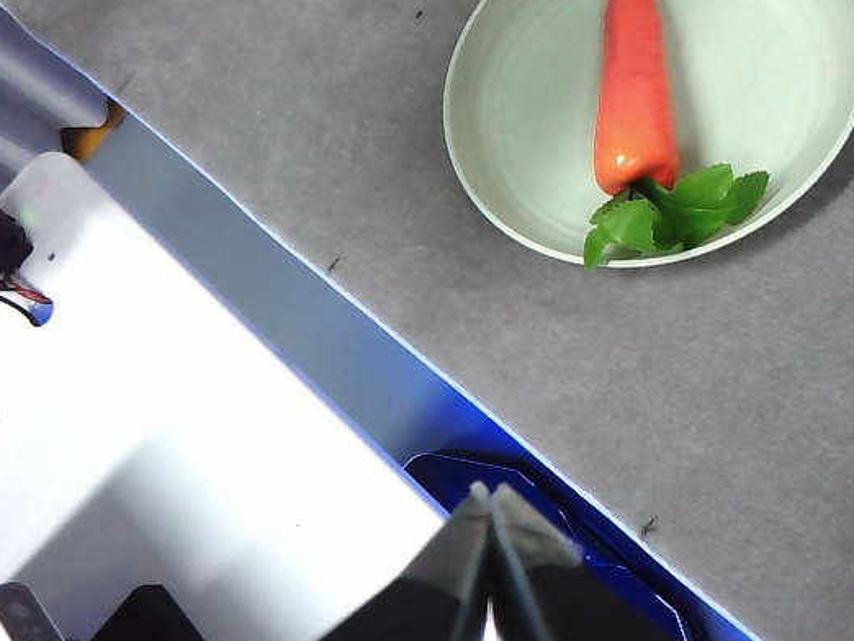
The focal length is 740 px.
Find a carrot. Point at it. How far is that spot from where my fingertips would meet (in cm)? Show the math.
Where the fingertips would meet: at (491, 509), depth ≈ 13.4 cm
Carrot: at (633, 123), depth ≈ 33.0 cm
Ahead = object depth − fingertip depth = 33.0 − 13.4 = 19.6 cm
Right of the fingertips ≈ 6.3 cm
Down from the fingertips ≈ -13.5 cm
Distance = √(ahead² + right² + down²) = √(19.6² + 6.3² + (-13.5)²) = 24.6 cm
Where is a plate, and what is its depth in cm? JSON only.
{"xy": [768, 51], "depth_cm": 35.6}
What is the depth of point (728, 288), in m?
0.340
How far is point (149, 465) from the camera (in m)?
0.417
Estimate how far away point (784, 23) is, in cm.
35.4
